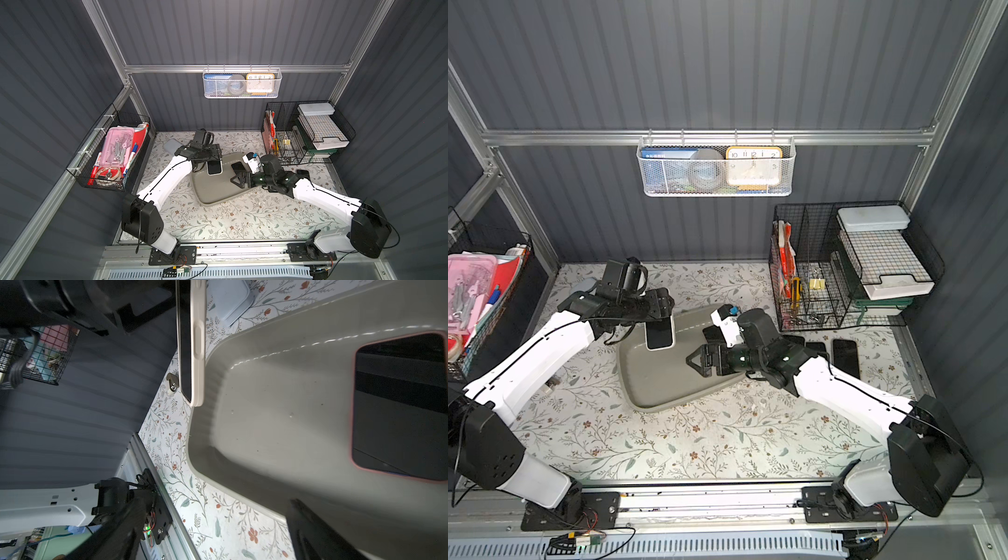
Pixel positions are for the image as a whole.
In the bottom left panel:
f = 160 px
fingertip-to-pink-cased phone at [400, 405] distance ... 22.7 centimeters
